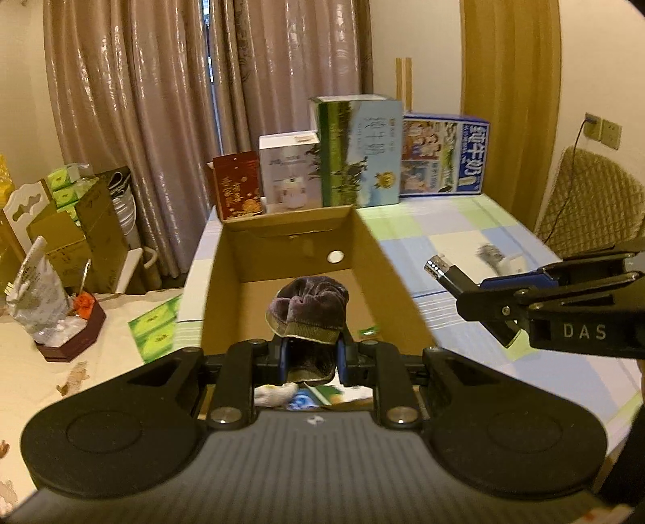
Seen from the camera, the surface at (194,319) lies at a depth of 46 cm.
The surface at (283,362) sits 11 cm from the camera.
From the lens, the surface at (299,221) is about 48 cm away.
